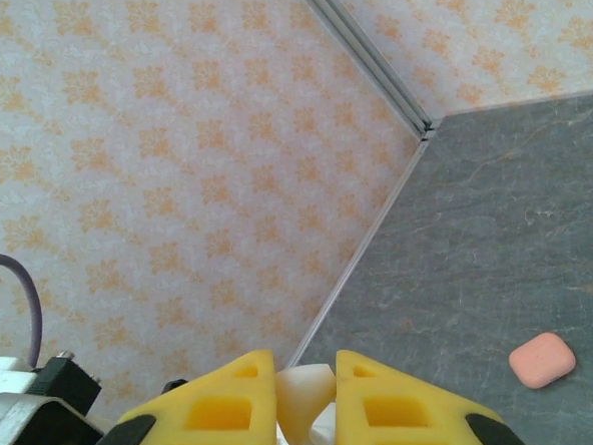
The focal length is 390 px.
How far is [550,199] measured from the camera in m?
0.52

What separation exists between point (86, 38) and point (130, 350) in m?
0.48

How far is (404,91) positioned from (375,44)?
0.12m

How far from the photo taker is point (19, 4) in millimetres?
531

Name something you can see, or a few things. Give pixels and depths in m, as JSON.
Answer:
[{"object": "pink case", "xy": [541, 360], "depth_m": 0.398}]

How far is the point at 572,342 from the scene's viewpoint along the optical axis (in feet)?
1.33

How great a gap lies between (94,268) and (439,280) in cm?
52.6

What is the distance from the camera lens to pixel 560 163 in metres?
0.54

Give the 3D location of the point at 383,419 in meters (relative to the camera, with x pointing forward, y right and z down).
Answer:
(0.071, 0.016, 0.036)

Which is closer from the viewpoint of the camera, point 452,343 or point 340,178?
point 452,343

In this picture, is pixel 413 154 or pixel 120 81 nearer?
pixel 120 81

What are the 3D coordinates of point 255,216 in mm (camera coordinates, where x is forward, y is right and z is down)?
(730, -75, -10)

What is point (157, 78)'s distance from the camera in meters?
0.62

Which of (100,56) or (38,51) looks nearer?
(38,51)

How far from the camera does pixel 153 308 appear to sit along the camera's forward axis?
0.66 meters

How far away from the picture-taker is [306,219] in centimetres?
78.2

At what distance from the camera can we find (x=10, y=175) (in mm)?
546

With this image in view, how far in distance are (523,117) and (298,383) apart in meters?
0.71
